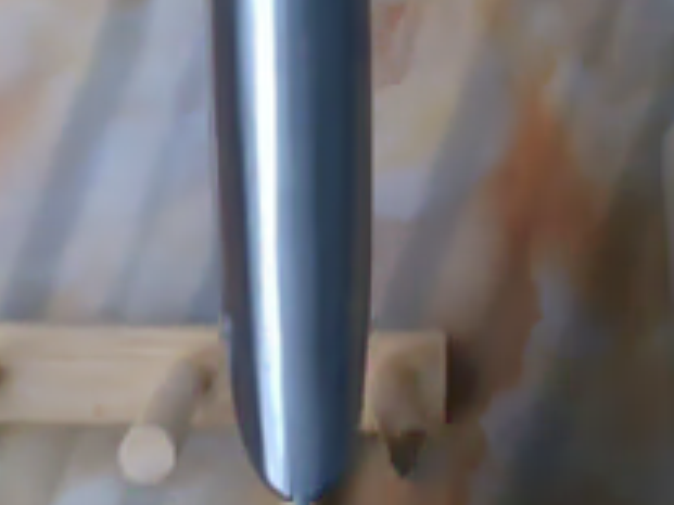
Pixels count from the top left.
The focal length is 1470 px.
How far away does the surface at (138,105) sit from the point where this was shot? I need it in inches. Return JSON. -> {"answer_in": 12.7}
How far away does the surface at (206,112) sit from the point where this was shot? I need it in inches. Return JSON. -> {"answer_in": 12.8}
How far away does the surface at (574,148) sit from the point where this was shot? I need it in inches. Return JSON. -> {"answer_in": 12.9}
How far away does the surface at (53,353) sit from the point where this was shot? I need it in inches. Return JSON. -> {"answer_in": 12.7}
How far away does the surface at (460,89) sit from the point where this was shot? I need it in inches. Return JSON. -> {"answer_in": 12.8}
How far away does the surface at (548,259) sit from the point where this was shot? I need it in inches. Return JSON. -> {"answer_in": 12.9}
